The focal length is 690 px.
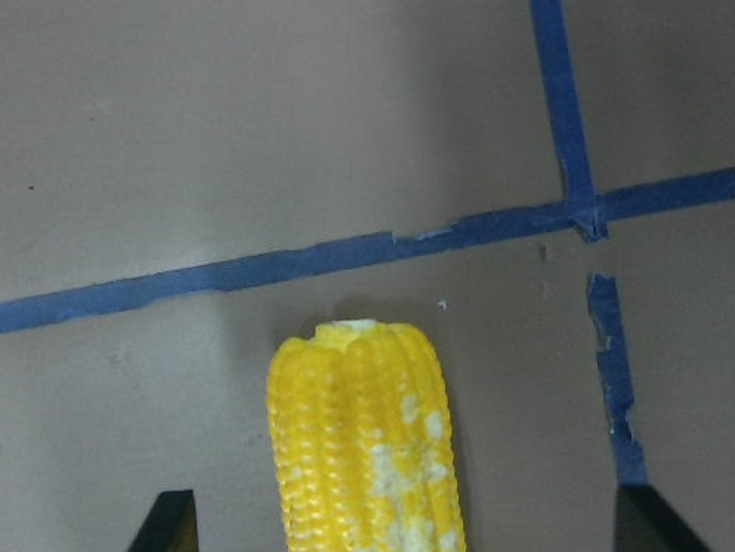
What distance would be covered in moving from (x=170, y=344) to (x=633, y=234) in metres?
0.153

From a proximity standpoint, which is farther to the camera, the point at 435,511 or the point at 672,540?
the point at 435,511

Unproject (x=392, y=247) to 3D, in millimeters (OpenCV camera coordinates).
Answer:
(8, -9, 220)

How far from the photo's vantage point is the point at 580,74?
0.716ft

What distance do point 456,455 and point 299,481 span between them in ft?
0.206

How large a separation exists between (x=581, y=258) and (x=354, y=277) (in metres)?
0.073

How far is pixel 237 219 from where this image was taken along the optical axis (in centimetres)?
21.7

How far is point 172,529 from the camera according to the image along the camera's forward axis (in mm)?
129

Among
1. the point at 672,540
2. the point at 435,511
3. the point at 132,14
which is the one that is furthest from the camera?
the point at 132,14

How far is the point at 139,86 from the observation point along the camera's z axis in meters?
0.213

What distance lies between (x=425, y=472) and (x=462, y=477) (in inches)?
1.88

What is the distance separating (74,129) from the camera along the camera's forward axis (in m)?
0.213

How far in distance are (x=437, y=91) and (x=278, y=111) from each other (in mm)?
51

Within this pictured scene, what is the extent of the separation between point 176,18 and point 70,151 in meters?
0.054

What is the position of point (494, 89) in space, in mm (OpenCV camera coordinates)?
(40, -59, 217)

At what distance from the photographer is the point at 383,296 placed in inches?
8.70

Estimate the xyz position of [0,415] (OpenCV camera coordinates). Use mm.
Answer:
(-118, 45, 219)

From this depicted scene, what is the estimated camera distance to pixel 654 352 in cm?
22.6

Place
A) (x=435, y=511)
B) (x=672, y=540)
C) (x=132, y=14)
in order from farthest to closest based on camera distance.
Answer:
(x=132, y=14), (x=435, y=511), (x=672, y=540)

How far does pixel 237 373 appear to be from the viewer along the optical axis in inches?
8.71

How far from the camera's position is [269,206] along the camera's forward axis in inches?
8.56

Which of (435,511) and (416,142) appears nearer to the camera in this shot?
(435,511)

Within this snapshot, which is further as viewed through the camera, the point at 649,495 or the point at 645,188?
the point at 645,188
